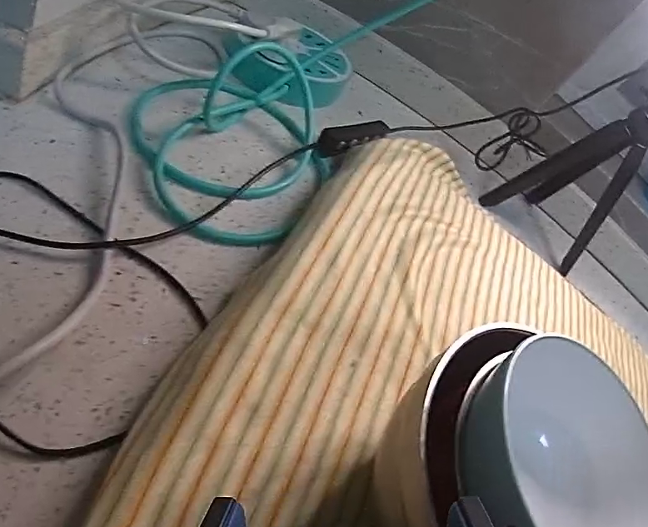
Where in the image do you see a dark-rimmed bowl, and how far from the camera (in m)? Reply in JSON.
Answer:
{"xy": [445, 399], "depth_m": 0.176}

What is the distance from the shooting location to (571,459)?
16.2 centimetres

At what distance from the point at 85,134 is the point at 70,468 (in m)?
0.218

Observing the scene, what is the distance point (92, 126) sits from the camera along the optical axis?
0.317 metres

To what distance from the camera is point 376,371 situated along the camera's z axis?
259 mm

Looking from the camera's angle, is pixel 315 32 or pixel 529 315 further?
pixel 315 32

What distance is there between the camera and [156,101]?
36.0 centimetres

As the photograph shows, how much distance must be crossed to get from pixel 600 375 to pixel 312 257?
0.157m

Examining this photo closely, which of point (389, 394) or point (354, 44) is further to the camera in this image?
point (354, 44)

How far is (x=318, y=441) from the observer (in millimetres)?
220

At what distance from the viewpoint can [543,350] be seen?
7.18 inches

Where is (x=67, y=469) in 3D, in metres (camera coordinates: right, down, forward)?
(-0.113, 0.084, 0.189)

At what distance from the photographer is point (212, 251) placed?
298 millimetres

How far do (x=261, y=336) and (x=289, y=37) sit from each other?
0.274 meters

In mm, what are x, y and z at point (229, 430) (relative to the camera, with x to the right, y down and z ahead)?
(-40, 69, 204)

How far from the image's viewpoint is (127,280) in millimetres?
261

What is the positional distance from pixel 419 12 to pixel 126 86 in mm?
299

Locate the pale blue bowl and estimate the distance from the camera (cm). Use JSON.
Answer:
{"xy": [565, 465], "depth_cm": 15.8}

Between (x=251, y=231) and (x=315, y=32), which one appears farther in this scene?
(x=315, y=32)
